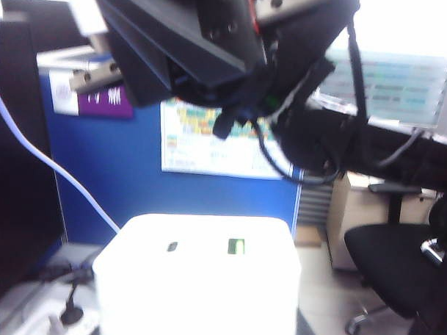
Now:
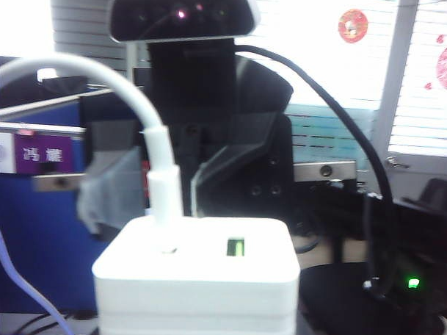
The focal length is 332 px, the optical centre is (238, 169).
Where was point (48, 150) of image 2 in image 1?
[109, 93]
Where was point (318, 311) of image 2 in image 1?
[369, 268]
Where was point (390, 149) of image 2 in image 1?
out of view
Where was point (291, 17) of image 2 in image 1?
out of view
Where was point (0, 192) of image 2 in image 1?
[66, 132]
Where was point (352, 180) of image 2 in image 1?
moved
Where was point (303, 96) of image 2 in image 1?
[369, 42]
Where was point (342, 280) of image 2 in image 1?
[397, 240]
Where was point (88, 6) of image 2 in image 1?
out of view
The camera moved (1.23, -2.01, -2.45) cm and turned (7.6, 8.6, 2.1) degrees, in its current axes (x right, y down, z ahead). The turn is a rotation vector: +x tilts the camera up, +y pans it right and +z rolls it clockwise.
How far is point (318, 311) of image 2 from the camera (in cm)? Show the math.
Match in image 1: (369, 268)
Lens distortion: small
Corrected for the turn = (369, 268) rotated by (-7.6, -8.6, -2.1) degrees = (323, 308)
Parallax in x = 323 - 318 = 5 px, too small to triangulate
Depth ≈ 141.1 cm
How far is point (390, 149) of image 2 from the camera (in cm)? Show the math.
Match in image 1: out of view, so can't triangulate
Depth ≈ 197.3 cm
